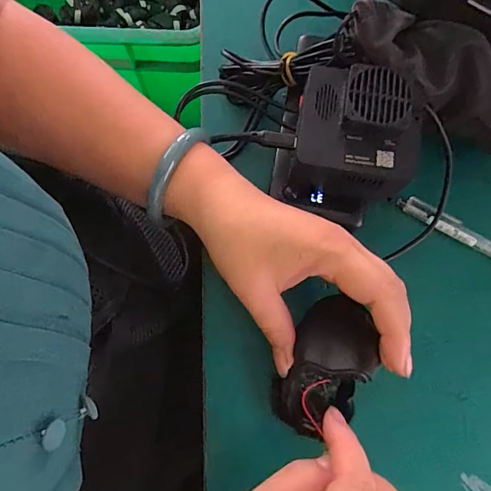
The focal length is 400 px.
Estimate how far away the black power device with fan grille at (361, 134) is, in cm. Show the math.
Edge pixels: (361, 64), (361, 205)
Physical size ≈ 9.6 cm
Size in pixels = 205 - 64 = 141 px
Depth = focal length · physical size / size in pixels = 400 · 9.6 / 141 = 27.2 cm
